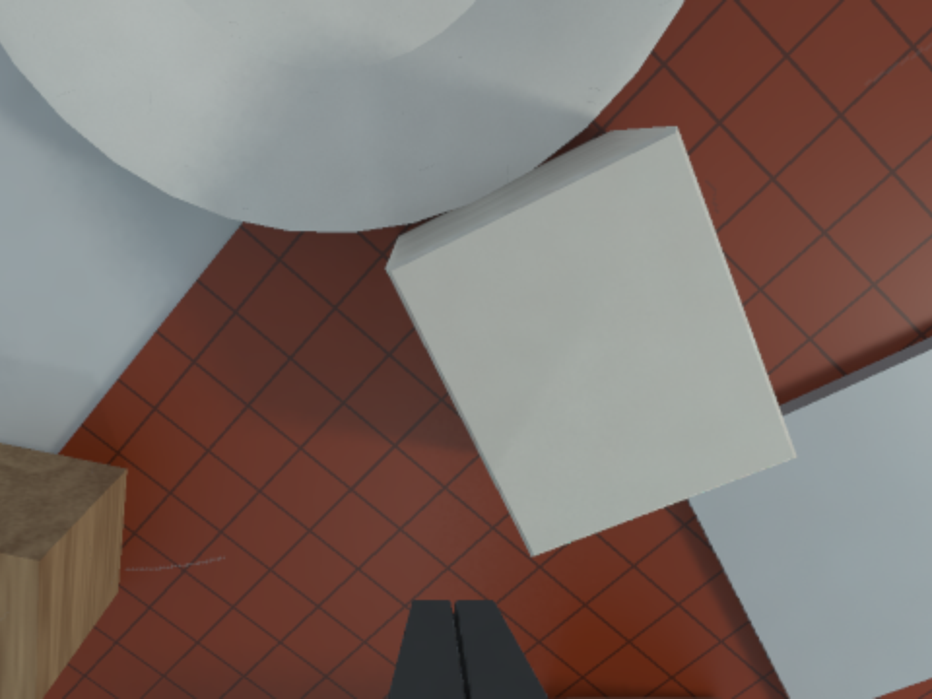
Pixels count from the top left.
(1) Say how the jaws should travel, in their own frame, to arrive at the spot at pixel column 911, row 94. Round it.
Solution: Right: 4 in, up: 3 in, forward: 3 in.
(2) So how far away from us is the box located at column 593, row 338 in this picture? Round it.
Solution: ~4 in.
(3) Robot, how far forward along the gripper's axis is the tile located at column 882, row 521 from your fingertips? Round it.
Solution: ~2 in.
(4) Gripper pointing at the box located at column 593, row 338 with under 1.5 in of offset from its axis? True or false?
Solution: False.
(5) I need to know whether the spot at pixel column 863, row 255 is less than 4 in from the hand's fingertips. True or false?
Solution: False.
